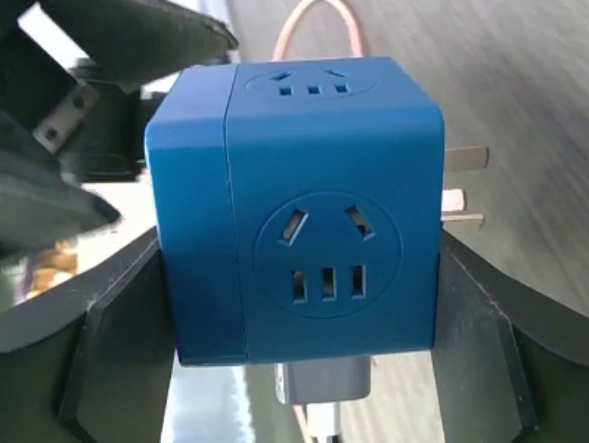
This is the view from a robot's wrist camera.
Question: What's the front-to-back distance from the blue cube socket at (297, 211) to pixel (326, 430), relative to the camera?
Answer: 6.4cm

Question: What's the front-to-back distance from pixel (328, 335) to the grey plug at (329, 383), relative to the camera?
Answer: 3.3cm

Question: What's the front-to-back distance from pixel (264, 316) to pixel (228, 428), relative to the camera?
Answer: 33.0cm

